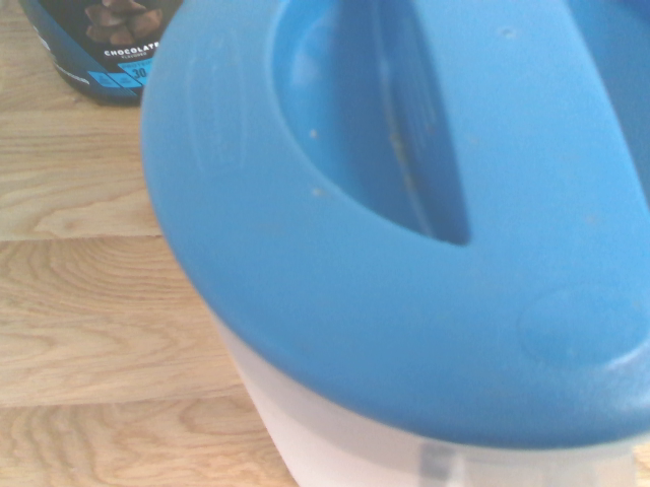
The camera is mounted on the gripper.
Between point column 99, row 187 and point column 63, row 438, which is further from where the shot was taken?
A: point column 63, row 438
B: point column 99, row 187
B

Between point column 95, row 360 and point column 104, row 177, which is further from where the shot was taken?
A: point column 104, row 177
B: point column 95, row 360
A

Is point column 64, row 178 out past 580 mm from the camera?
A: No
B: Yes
A

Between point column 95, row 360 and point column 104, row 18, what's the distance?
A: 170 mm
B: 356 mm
A

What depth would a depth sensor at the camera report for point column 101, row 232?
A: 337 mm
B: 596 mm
A

